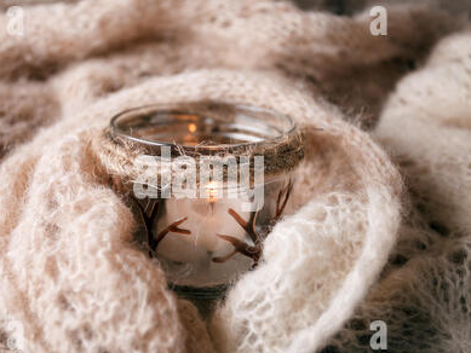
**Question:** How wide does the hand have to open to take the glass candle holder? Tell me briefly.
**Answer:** Probably around 8.0 cm.

